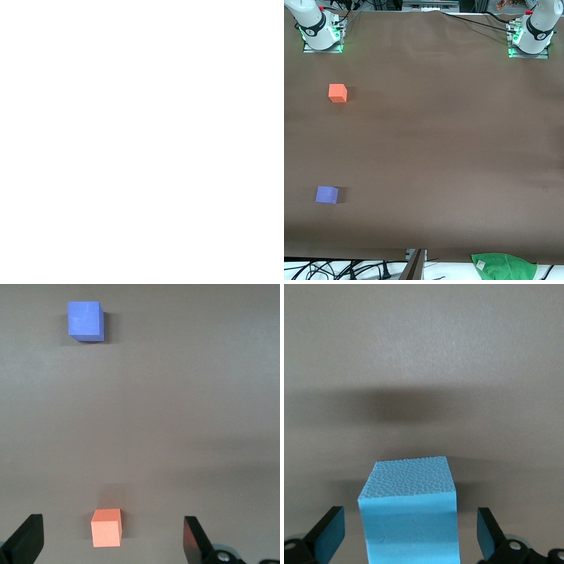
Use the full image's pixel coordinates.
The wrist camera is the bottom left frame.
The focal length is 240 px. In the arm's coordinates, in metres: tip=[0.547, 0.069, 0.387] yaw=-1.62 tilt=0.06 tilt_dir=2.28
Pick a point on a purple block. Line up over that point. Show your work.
Purple block: at (85, 320)
Going straight down, the gripper lands at: (131, 433)
Gap right in the image ≈ -0.082 m
Gap up in the image ≈ 0.227 m
Image right, in the arm's axes = (cos(yaw), sin(yaw)) = (cos(-1.62), sin(-1.62)) = (-0.049, -0.999)
Image up, in the arm's axes = (-sin(yaw), cos(yaw)) = (0.999, -0.049)
Move = gap right × image right + gap up × image up = -0.082 × (-0.049, -0.999) + 0.227 × (0.999, -0.049) = (0.231, 0.071) m
Goal = tip + move = (0.547, 0.069) + (0.231, 0.071) = (0.778, 0.140) m
Length of the move = √(0.231² + 0.071²) = 0.242 m
Lined up before moving (within 0.02 m)? 0.242 ≥ 0.02, so no
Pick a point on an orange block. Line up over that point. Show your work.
Orange block: at (106, 527)
Going straight down, the gripper lands at: (131, 433)
Gap right in the image ≈ -0.058 m
Gap up in the image ≈ -0.202 m
Image right, in the arm's axes = (cos(yaw), sin(yaw)) = (cos(-1.62), sin(-1.62)) = (-0.049, -0.999)
Image up, in the arm's axes = (-sin(yaw), cos(yaw)) = (0.999, -0.049)
Move = gap right × image right + gap up × image up = -0.058 × (-0.049, -0.999) + (-0.202) × (0.999, -0.049) = (-0.199, 0.068) m
Goal = tip + move = (0.547, 0.069) + (-0.199, 0.068) = (0.348, 0.137) m
Length of the move = √((-0.199)² + 0.068²) = 0.210 m
Lined up before moving (within 0.02 m)? 0.210 ≥ 0.02, so no
